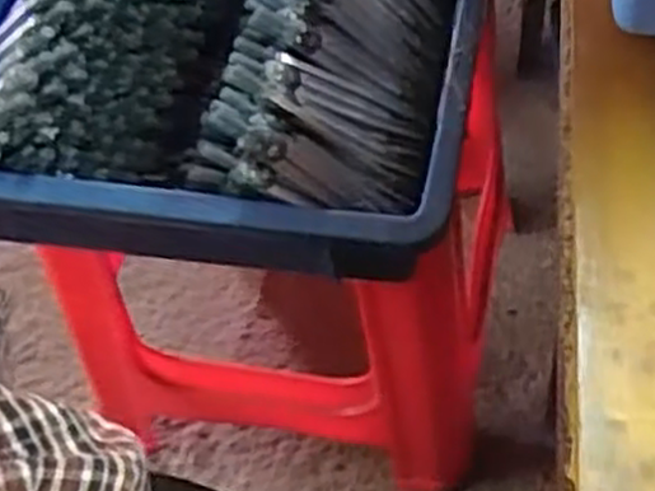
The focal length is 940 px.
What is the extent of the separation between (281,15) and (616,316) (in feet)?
0.843

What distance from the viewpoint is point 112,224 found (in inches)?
18.38

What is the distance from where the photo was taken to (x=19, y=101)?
1.461 ft

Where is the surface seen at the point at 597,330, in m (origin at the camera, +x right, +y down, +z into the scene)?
(0.083, 0.026, 0.282)

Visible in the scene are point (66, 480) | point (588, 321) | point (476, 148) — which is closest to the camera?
point (66, 480)

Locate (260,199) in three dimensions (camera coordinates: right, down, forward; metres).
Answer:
(-0.029, -0.022, 0.438)

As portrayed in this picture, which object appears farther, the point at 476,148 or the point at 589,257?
the point at 476,148

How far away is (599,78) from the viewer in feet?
1.124

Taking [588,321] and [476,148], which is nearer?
[588,321]

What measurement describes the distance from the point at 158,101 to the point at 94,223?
3.51 inches

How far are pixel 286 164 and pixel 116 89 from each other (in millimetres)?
117

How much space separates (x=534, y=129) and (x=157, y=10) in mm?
623

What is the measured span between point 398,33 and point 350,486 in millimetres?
540

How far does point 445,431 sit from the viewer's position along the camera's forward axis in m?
0.884

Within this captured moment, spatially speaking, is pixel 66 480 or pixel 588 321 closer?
pixel 66 480

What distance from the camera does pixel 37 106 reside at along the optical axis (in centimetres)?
45.6

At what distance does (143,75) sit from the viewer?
52.2cm

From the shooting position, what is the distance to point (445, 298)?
0.771m

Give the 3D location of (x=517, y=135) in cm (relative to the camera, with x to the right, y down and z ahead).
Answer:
(22.0, -12.8, 106.8)

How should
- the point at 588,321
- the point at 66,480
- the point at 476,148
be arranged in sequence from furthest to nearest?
the point at 476,148, the point at 588,321, the point at 66,480

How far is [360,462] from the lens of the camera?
93.8cm

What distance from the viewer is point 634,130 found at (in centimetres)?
32.3

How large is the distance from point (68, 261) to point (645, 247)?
0.518m
